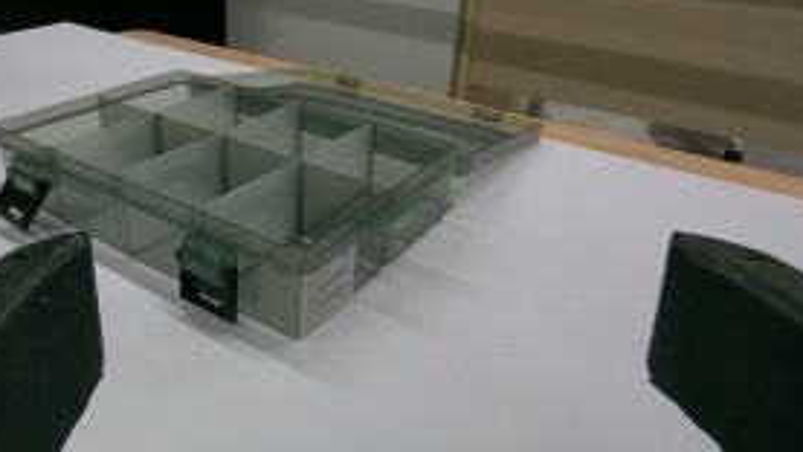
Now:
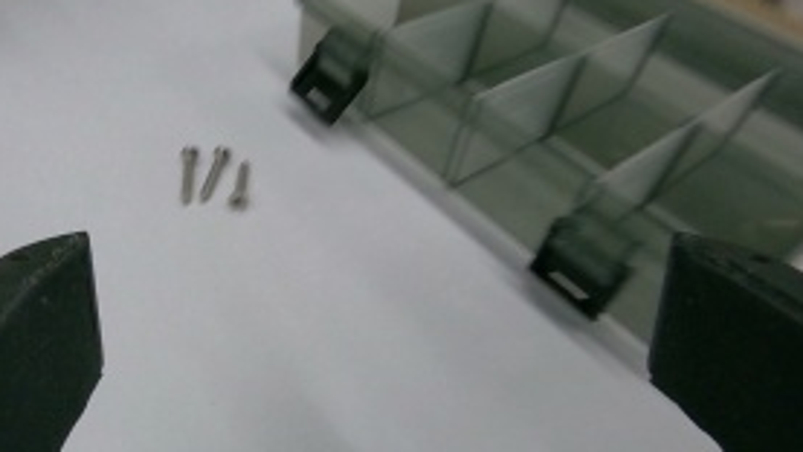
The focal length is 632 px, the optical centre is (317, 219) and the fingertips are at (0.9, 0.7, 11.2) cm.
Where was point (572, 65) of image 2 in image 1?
[215, 145]
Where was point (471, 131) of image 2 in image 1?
[123, 203]
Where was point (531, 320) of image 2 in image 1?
[186, 334]
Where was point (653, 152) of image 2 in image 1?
[258, 185]
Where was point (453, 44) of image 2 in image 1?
[135, 152]
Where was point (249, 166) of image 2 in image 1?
out of view
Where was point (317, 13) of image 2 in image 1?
[7, 147]
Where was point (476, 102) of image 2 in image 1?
[118, 179]
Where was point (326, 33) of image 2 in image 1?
[12, 159]
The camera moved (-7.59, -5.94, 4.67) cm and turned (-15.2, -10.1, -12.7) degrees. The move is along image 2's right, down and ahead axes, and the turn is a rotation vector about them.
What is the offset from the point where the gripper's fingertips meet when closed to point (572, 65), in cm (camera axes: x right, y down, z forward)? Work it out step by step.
Match in image 1: (215, 145)
Lens distortion: small
Corrected for the turn = (215, 145) rotated by (15.2, 10.1, 12.7) degrees = (363, -42)
Disparity in x = 363 − 572 = -209 px
Pixels from centre = 363 − 317 = 46 px
Depth = (focal length × move right − pixels from centre × move ahead) / disparity = (632 × (-7.59) − 46 × 4.67) / (-209) = (-4796.88 − 214.82) / (-209) = -5011.7 / (-209) = 24.0 cm
Right of the camera = (x − centre x) × depth / focal length = (572 − 317) × 24.0 / 632 = 9.7 cm
Down from the camera = (y − centre y) × depth / focal length = (65 − 219) × 24.0 / 632 = -5.8 cm
From the fingertips = (right, down, depth) − fingertips = (9.7, -5.8, 24.0) − (0.9, 0.7, 11.2) = (8.8, -6.5, 12.8) cm
Would closing now pinch that exact spot? no
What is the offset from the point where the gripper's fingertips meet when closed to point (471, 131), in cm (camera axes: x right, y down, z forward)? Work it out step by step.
Match in image 1: (123, 203)
Lens distortion: small
Corrected for the turn = (123, 203) rotated by (15.2, 10.1, 12.7) degrees = (260, 3)
Disparity in x = 260 − 471 = -211 px
Pixels from centre = 260 − 317 = -57 px
Depth = (focal length × move right − pixels from centre × move ahead) / disparity = (632 × (-7.59) − (-57) × 4.67) / (-211) = (-4796.88 − (-266.19)) / (-211) = -4530.69 / (-211) = 21.5 cm
Right of the camera = (x − centre x) × depth / focal length = (471 − 317) × 21.5 / 632 = 5.2 cm
Down from the camera = (y − centre y) × depth / focal length = (131 − 219) × 21.5 / 632 = -3.0 cm
From the fingertips = (right, down, depth) − fingertips = (5.2, -3.0, 21.5) − (0.9, 0.7, 11.2) = (4.3, -3.7, 10.3) cm
Would closing now pinch that exact spot? no
